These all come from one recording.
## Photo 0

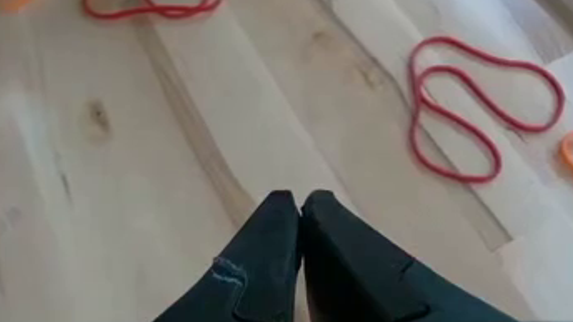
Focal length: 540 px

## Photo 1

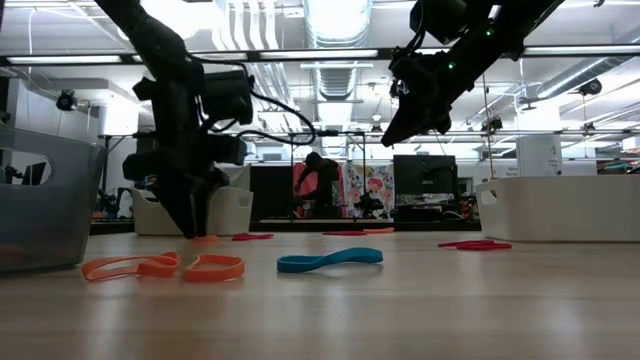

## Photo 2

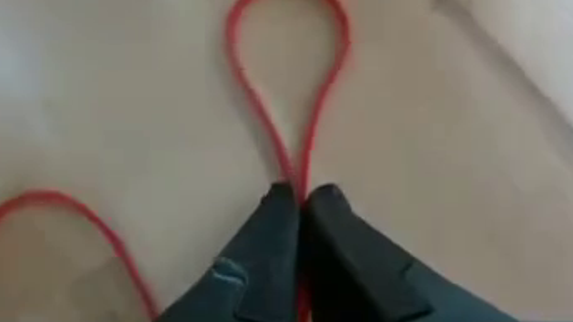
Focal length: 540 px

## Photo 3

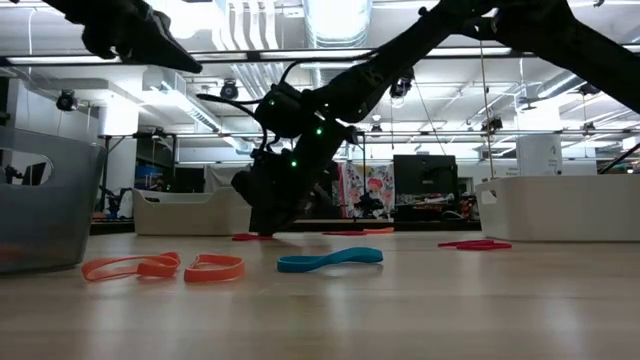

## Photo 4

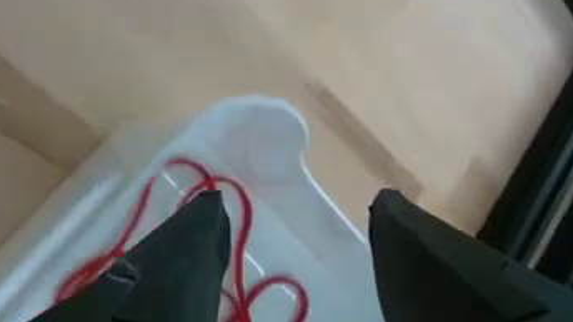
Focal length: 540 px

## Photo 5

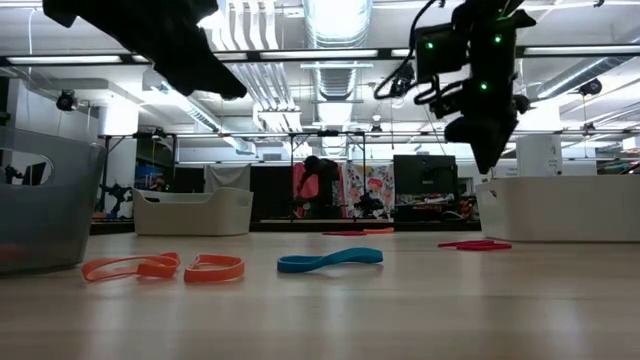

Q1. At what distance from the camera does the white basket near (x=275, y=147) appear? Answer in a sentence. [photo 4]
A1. The depth is 22.3 cm.

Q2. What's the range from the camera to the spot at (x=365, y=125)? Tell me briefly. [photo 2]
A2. Somewhere near 10.6 cm.

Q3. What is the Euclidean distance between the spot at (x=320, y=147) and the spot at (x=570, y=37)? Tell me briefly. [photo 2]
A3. Around 5.6 cm, point to point.

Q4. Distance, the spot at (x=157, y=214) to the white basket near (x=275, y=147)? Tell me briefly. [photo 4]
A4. Looks like 5.5 cm.

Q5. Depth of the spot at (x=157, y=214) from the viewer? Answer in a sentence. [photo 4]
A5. It's roughly 19.9 cm from the lens.

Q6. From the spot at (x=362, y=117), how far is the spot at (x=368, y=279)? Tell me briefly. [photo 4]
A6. Roughly 7.3 cm.

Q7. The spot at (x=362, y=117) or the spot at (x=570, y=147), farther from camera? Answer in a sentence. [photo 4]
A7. The spot at (x=570, y=147), it's more distant.

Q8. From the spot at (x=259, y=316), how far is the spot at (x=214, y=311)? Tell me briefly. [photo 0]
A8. Straight line: 0.5 cm.

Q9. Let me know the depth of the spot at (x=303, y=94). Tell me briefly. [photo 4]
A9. 22.9 cm from the camera.

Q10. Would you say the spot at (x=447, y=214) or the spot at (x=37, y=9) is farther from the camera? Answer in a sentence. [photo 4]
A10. That's the spot at (x=447, y=214).

